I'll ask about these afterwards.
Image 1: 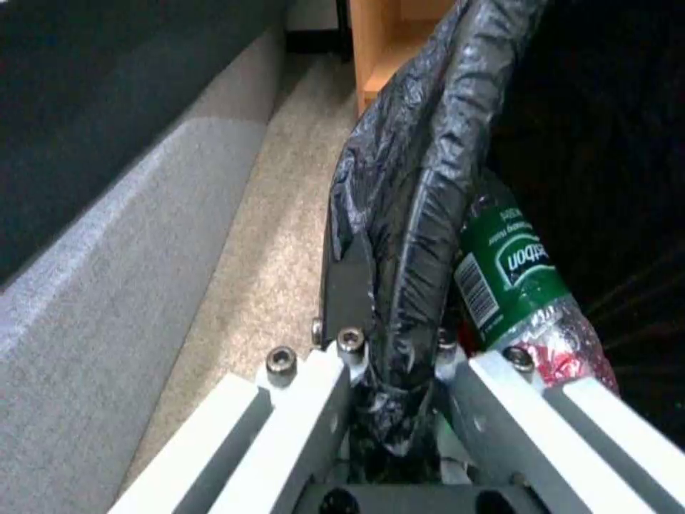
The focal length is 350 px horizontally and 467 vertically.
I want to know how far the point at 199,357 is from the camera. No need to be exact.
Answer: 422 millimeters
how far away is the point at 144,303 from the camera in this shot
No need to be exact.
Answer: 354 millimeters
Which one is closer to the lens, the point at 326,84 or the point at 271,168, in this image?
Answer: the point at 271,168
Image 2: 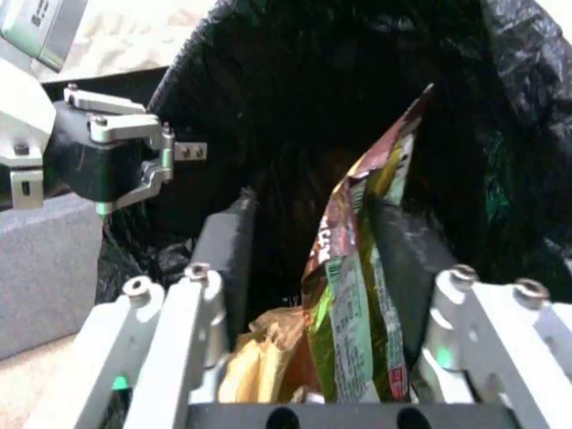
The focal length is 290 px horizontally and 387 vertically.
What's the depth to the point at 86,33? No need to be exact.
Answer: 372 millimeters
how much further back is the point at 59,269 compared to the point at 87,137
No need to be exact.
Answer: 293 millimeters
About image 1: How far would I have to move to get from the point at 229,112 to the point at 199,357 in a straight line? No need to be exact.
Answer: 280 millimeters
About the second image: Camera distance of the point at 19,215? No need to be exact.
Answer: 425 millimeters
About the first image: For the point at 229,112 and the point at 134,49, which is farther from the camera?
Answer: the point at 229,112
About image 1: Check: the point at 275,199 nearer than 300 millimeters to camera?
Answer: nope
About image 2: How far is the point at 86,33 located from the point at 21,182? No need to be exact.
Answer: 309 millimeters
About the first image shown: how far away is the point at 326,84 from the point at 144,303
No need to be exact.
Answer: 611 millimeters
